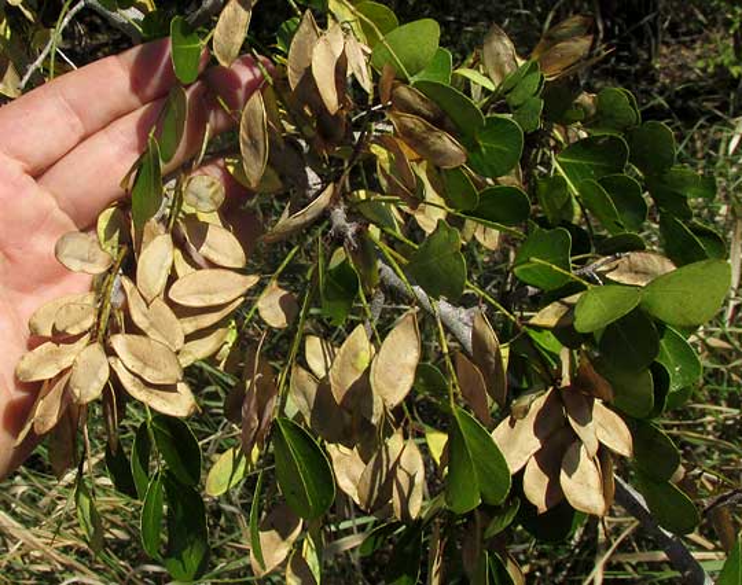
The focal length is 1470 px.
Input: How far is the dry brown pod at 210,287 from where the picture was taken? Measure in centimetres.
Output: around 51.9 centimetres
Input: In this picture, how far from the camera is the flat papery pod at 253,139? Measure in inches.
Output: around 19.8 inches
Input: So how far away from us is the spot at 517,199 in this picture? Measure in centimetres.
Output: around 51.5 centimetres
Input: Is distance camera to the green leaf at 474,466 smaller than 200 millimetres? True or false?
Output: false
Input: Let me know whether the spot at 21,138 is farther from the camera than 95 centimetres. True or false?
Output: false
